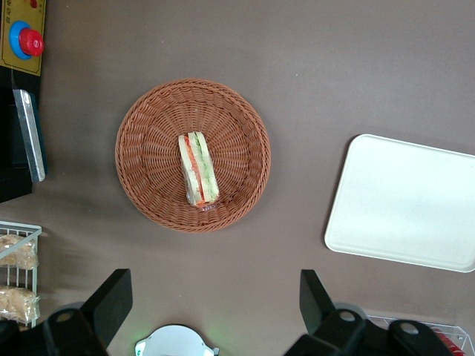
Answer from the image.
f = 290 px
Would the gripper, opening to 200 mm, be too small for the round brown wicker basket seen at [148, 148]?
yes
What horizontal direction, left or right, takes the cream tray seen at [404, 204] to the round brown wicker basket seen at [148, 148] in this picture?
left
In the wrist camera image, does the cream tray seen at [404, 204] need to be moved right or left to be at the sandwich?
left
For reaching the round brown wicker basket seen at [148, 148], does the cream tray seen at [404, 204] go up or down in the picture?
up
